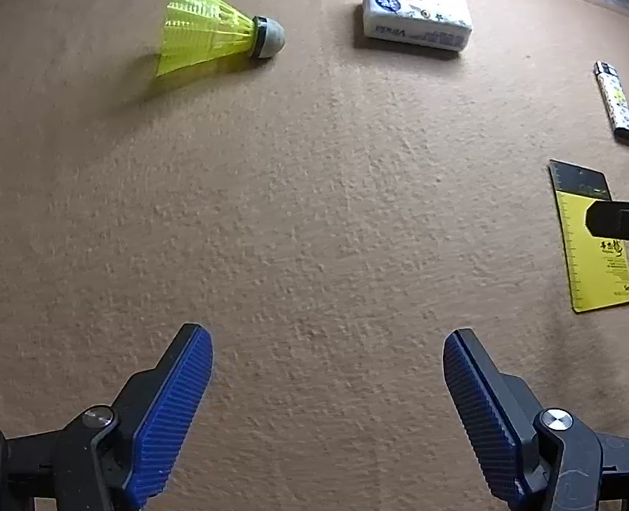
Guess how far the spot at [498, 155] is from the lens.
26.3 cm or so.

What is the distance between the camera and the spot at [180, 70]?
Roughly 27.5 cm from the viewpoint.

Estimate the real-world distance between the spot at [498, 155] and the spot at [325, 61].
About 14.0 cm, straight-line.

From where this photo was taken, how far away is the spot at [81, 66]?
Close to 27.4 cm.

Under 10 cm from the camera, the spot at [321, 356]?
no

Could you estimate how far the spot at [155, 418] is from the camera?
Roughly 8.5 cm from the viewpoint.

